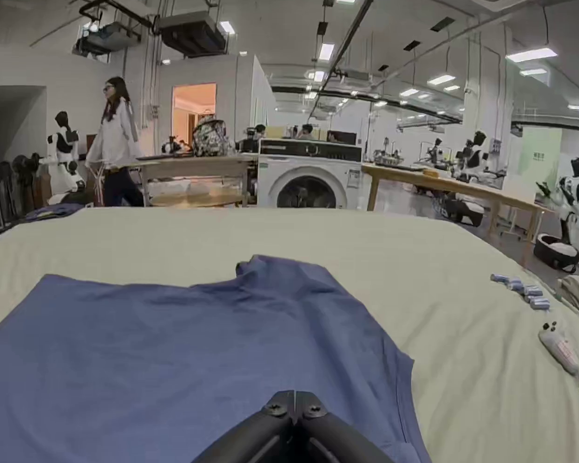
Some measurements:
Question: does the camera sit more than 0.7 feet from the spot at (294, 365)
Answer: Yes.

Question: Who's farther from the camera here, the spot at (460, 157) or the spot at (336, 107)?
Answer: The spot at (336, 107).

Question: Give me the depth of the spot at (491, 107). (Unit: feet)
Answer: About 15.6 feet.

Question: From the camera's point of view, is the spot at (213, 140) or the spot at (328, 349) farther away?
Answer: The spot at (213, 140).

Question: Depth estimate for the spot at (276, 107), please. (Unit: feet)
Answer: About 25.9 feet.

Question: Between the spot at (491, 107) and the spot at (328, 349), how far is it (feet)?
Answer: About 23.9 feet.

